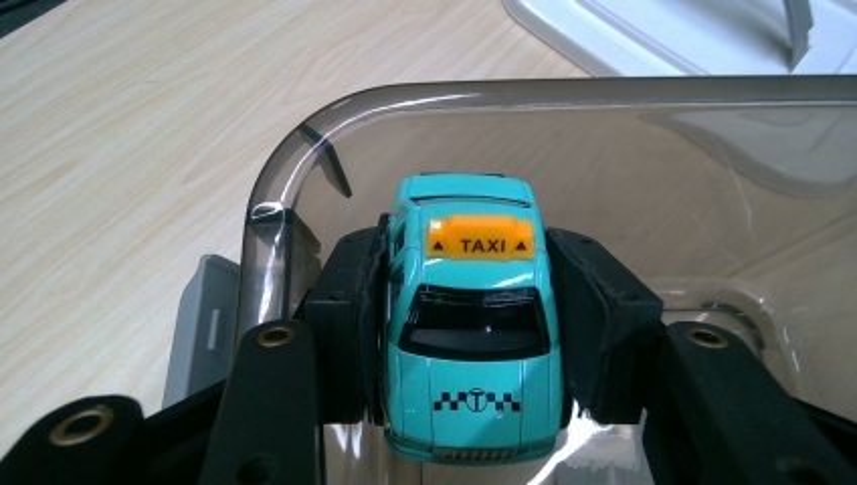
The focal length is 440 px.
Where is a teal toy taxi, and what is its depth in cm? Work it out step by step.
Pixel: (469, 334)
Opposite edges: (385, 319), (556, 319)
Span in pixels = 556 − 385 = 171 px
Real span ≈ 3.3 cm
Depth = focal length × real span / span in pixels = 440 × 3.3 / 171 = 8.5 cm
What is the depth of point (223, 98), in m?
0.263
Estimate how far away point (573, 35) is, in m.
0.273
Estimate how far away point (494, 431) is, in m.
0.080
